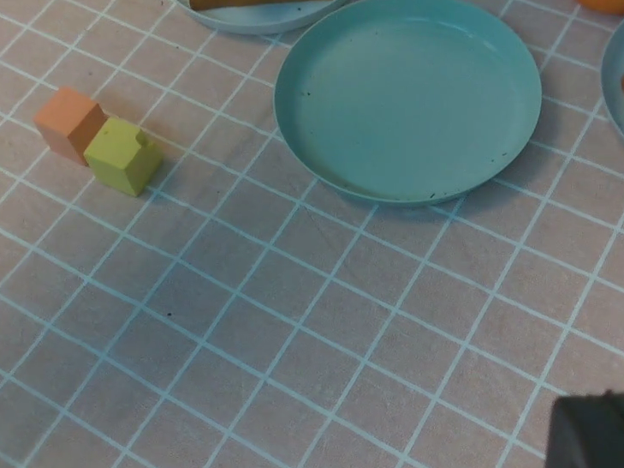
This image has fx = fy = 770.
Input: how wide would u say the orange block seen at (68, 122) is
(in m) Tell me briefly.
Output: Around 0.041 metres across.
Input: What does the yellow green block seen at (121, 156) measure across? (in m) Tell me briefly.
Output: Best guess: 0.047 metres.
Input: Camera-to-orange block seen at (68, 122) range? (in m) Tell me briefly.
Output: About 0.546 metres from the camera.
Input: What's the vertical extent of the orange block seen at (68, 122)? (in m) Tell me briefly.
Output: I'd say 0.042 metres.
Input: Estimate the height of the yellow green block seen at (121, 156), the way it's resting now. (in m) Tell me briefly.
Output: It stands 0.037 metres high.
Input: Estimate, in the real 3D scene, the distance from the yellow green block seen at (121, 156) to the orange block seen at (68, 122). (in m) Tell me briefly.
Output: Estimated: 0.048 metres.
